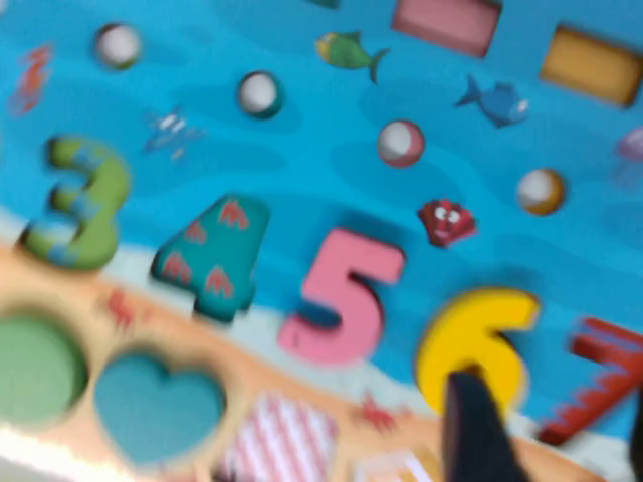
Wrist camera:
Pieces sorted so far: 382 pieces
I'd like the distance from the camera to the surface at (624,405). 7.2 inches.
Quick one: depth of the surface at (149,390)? 7.4 inches.
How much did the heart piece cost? The photo can't show what the heart piece cost.
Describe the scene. A tilted, colorful puzzle board with a sea theme fills the view. Chunky number pieces run across the middle, with cartoon sea creatures and round pegs on the blue part above and shapes such as a heart on the sandy part below. Blurry dark parts show near the bottom right.
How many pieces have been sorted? 382 pieces
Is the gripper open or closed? I can't tell for sure, because only blurry dark parts show at the bottom right edge.
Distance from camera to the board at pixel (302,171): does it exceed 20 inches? Nope.
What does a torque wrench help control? How tightly a bolt is turned
